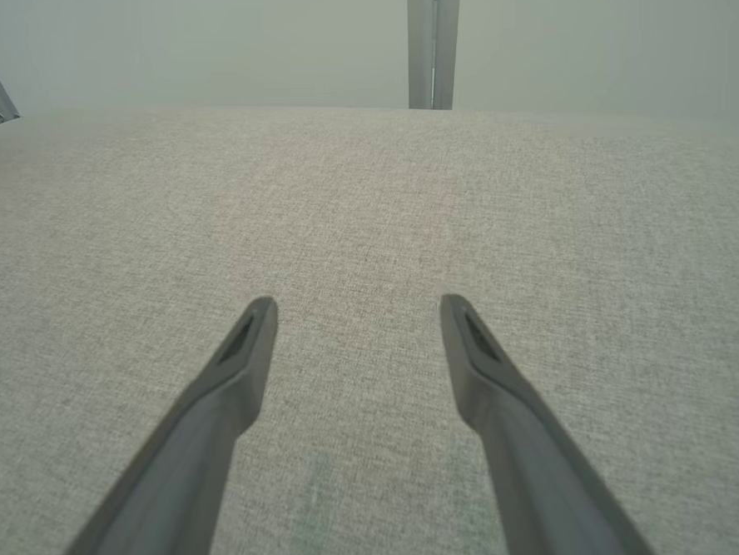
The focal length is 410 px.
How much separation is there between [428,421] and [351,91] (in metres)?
0.661

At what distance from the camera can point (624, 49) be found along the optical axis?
565 millimetres

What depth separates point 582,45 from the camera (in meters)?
0.575

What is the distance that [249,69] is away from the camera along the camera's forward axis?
71.6 cm

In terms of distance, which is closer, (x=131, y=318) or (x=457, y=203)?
(x=131, y=318)

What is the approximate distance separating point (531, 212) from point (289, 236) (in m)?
0.136

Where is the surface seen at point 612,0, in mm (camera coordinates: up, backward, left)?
(358, -533, -315)

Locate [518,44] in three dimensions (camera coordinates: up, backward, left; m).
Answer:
(0.336, -0.598, -0.214)

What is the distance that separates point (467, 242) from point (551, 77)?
52.9cm

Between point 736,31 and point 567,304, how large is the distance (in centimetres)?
58.9

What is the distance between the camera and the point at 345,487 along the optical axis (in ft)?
0.456

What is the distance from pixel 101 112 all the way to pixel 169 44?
0.345 m

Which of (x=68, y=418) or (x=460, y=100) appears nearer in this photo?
(x=68, y=418)

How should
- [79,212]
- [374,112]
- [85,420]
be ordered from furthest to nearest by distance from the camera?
[374,112] → [79,212] → [85,420]

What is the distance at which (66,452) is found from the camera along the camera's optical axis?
6.06 inches

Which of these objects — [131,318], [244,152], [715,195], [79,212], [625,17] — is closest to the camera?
[131,318]

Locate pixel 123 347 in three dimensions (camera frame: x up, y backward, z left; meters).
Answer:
(-0.033, -0.184, 0.115)

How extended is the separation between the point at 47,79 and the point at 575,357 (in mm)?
1155

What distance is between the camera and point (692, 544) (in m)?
0.123

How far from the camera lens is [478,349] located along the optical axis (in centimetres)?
8.9

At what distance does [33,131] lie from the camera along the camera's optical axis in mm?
425

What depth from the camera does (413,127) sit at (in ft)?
1.130

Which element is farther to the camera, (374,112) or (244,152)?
(374,112)
